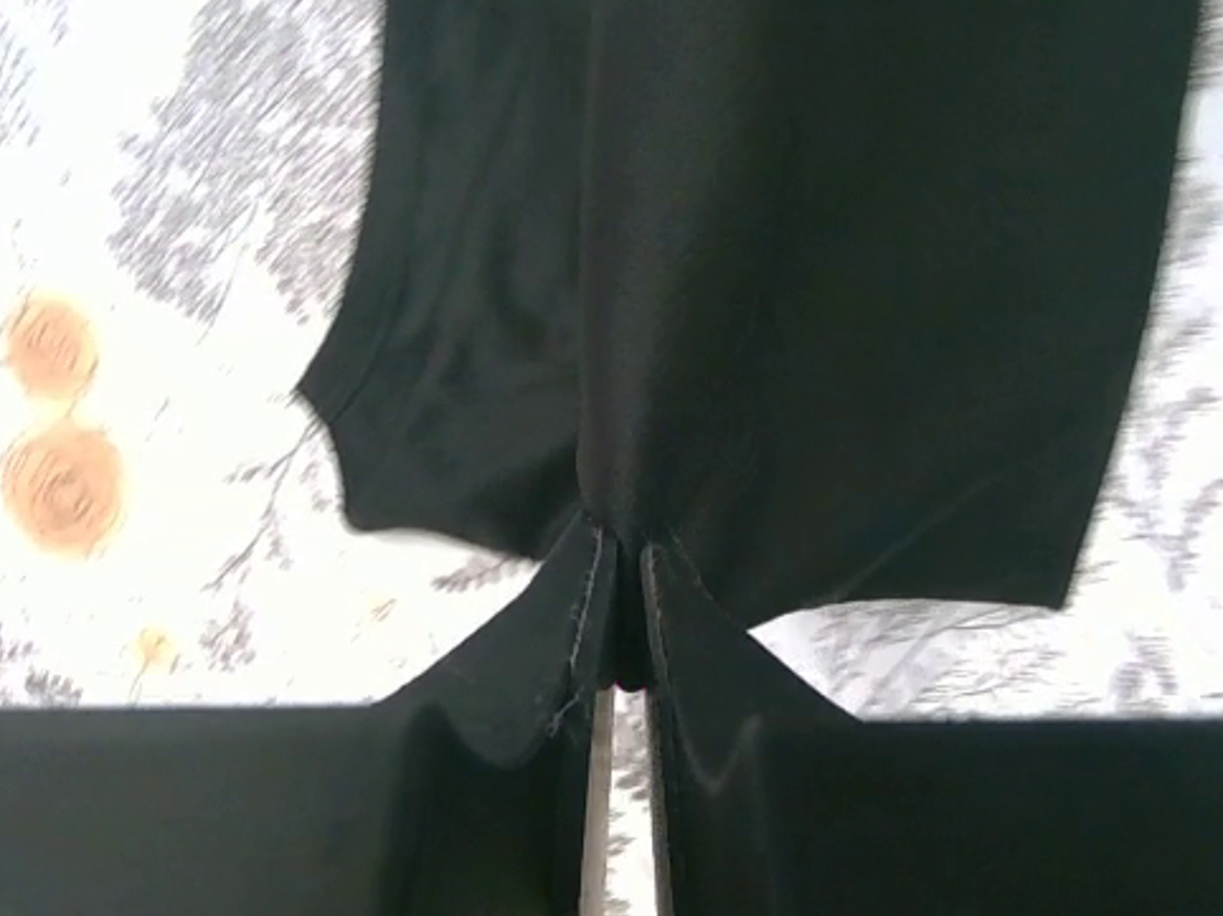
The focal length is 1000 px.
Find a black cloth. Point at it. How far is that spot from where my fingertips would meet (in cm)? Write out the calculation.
Where the fingertips would meet: at (623, 540), depth ≈ 14.9 cm
Black cloth: at (785, 100), depth ≈ 23.0 cm
Ahead = object depth - fingertip depth = 23.0 - 14.9 = 8.1 cm
Right of the fingertips ≈ 3.7 cm
Down from the fingertips ≈ -9.2 cm
Total distance = √(ahead² + right² + down²) = √(8.1² + 3.7² + (-9.2)²) = 12.8 cm
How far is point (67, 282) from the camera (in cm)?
27.8
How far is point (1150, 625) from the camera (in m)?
0.272
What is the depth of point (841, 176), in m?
0.242
